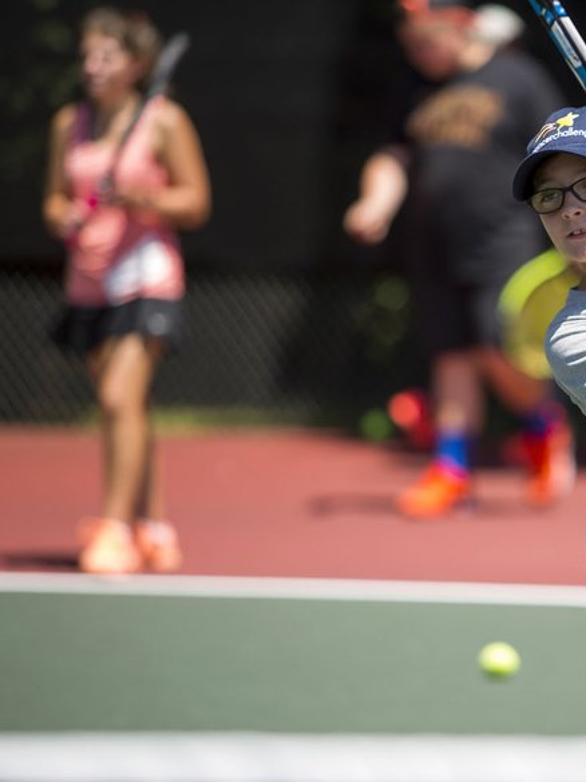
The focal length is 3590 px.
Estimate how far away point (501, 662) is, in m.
9.328
